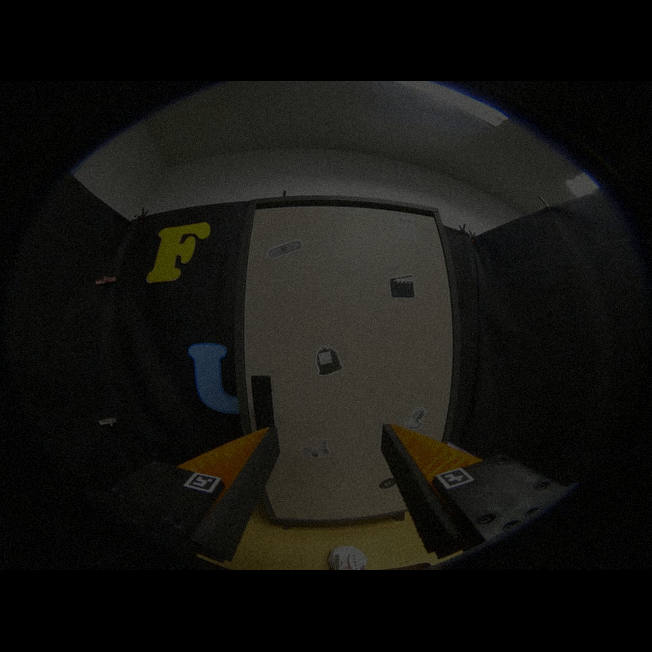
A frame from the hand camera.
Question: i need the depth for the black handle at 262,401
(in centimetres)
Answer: 31

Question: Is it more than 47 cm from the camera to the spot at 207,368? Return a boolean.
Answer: True

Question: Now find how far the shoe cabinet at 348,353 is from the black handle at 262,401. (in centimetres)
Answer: 16

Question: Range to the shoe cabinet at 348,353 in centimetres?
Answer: 32

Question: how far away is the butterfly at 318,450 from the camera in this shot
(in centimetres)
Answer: 31

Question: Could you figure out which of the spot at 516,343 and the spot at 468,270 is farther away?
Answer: spot at 468,270

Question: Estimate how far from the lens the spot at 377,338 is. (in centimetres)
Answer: 33

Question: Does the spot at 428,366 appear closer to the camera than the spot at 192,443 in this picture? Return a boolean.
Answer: True

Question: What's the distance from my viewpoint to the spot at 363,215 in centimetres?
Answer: 35

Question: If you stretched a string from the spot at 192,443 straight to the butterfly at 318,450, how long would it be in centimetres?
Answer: 68

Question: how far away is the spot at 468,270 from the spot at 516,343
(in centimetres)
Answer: 50

